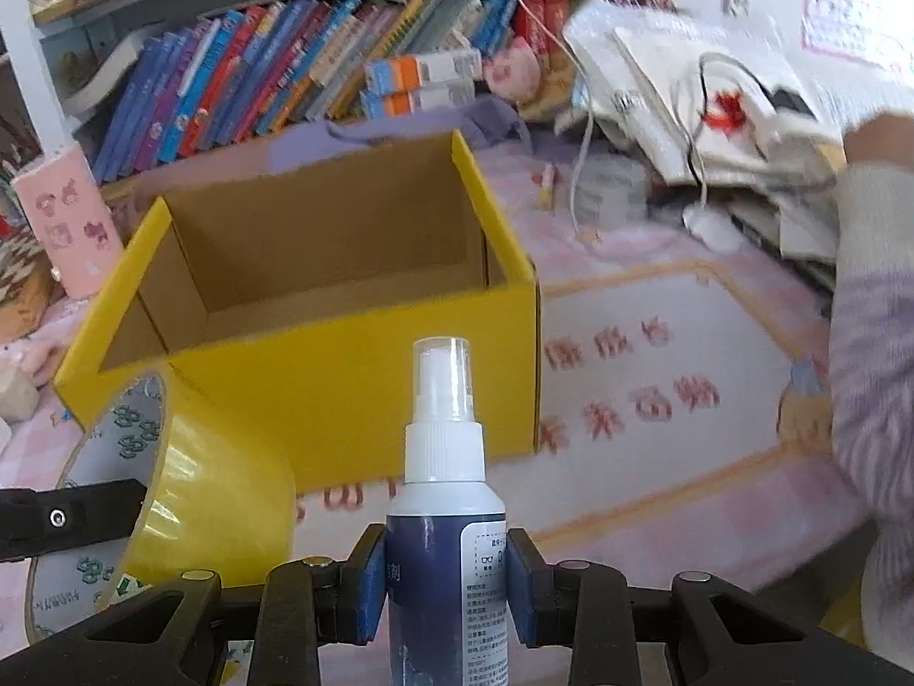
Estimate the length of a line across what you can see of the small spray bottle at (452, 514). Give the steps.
Real span ≈ 2.6 cm
Edges: (388, 515), (505, 514)
Apparent span = √((505 - 388)² + (515 - 514)²) = 117 px
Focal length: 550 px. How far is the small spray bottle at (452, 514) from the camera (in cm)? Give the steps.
Depth = focal length · real span / apparent span = 550 · 2.6 / 117 = 12.2 cm
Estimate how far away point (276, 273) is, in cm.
42.4
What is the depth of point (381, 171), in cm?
38.5
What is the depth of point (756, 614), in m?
0.070
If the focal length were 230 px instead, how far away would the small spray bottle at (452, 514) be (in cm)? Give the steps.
Depth = focal length · real span / apparent span = 230 · 2.6 / 117 = 5.1 cm
